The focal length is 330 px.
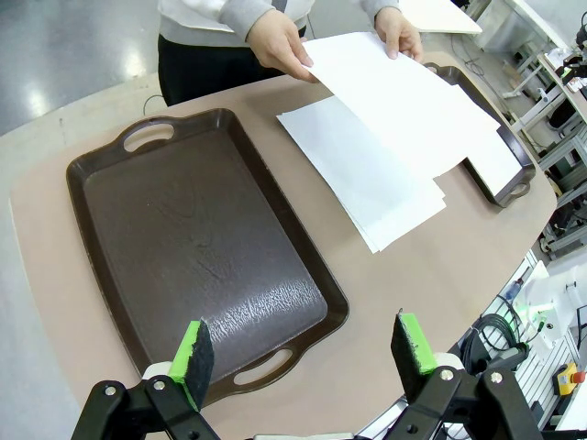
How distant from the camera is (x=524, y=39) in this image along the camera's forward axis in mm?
2592

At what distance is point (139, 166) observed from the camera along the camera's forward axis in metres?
0.466

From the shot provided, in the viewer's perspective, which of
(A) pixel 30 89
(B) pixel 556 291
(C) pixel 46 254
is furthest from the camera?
(A) pixel 30 89

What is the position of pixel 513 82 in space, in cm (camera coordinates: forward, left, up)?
(265.7, -226.4, 147.5)

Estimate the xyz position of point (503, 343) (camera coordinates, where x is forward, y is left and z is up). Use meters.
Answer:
(0.700, -0.546, -0.307)

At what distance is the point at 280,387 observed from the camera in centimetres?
40.8

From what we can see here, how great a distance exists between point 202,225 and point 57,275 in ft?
0.750

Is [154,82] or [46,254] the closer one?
[46,254]

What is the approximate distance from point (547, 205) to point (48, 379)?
5.960 ft

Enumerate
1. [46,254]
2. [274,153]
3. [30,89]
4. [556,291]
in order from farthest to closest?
[30,89]
[556,291]
[274,153]
[46,254]

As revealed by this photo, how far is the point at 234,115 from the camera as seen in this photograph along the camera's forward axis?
51.6 centimetres

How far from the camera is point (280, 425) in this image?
0.386m

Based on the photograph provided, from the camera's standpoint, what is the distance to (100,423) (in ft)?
0.224

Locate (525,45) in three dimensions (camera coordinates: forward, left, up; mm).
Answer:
(2724, -2663, 2067)

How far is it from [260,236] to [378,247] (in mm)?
196

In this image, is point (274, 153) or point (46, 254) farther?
point (274, 153)

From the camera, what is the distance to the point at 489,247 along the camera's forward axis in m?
0.603

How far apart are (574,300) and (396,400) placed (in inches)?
24.60

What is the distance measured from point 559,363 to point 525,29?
3.392 metres

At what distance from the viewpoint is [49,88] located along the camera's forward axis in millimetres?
1369

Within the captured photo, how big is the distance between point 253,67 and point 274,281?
513mm

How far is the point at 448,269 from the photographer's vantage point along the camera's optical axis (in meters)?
0.553

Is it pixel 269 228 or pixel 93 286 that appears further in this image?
pixel 269 228
